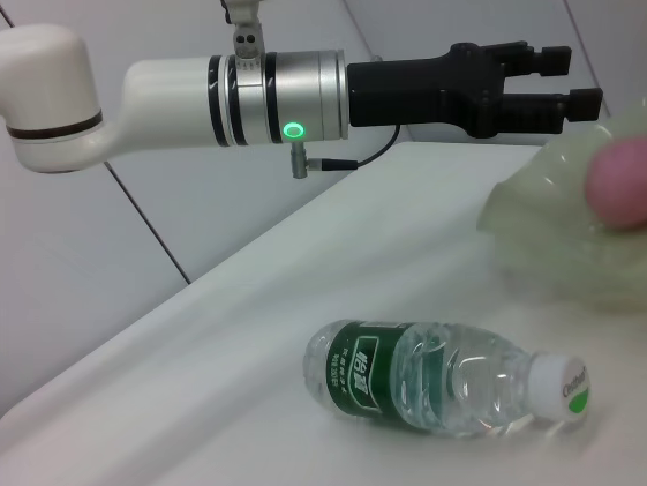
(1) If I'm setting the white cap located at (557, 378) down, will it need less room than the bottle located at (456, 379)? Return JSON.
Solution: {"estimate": "yes"}
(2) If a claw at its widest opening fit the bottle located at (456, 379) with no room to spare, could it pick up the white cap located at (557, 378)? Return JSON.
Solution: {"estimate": "yes"}
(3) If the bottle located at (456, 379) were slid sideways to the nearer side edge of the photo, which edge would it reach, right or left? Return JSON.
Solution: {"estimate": "right"}
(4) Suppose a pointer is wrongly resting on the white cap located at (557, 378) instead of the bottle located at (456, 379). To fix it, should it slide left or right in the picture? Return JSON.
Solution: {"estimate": "left"}
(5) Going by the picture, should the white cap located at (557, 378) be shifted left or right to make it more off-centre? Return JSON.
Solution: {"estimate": "right"}
